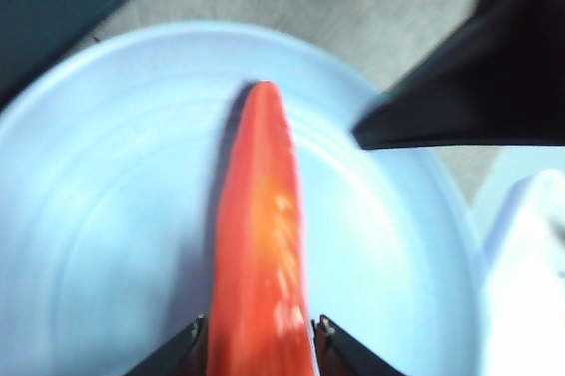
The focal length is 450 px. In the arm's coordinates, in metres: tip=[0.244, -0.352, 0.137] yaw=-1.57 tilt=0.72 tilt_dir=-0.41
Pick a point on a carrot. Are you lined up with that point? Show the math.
Carrot: pixel (257, 329)
Going straight down, the gripper lands at: (242, 353)
Offset right in the image ≈ 0.005 m
Offset up in the image ≈ 0.008 m
Image right, in the arm's axes = (cos(yaw), sin(yaw)) = (cos(-1.57), sin(-1.57)) = (0.001, -1.000)
Image up, in the arm's axes = (-sin(yaw), cos(yaw)) = (1.000, 0.001)
Move = offset right * image right + offset up * image up = 0.005 * (0.001, -1.000) + 0.008 * (1.000, 0.001) = (0.008, -0.005) m
Goal = tip + move = (0.244, -0.352) + (0.008, -0.005) = (0.252, -0.357) m
Distance to move = sqrt(0.008^2 + (-0.005)^2) = 0.009 m
Lined up (within 0.02 m)? 0.009 < 0.02, so yes
